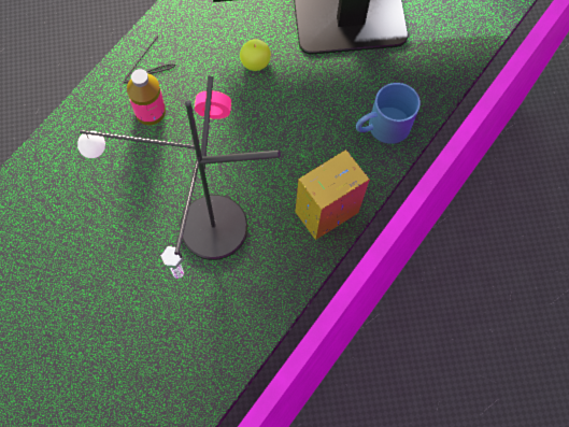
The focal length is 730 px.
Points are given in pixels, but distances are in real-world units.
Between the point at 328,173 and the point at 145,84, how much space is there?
38.0 centimetres

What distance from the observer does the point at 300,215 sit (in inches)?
53.13

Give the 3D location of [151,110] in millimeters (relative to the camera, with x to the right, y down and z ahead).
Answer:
(-254, -197, 1375)

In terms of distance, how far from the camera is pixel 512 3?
5.051 feet

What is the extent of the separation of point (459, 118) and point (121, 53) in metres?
1.240

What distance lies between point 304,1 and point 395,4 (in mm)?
185

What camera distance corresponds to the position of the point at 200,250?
4.351 ft

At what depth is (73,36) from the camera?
2.439 metres

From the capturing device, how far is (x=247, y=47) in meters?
1.430

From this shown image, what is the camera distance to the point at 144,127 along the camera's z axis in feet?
4.679

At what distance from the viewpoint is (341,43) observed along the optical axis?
1489mm

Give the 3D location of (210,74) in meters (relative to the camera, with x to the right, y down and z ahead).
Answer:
(-0.150, -0.282, 1.470)

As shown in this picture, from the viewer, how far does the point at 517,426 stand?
80.11 inches

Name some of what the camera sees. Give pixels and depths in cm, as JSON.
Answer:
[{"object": "bolt", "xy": [172, 261], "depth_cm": 95.8}, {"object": "bottle", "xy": [145, 98], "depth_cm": 133.7}, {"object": "box", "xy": [330, 194], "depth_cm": 121.3}]
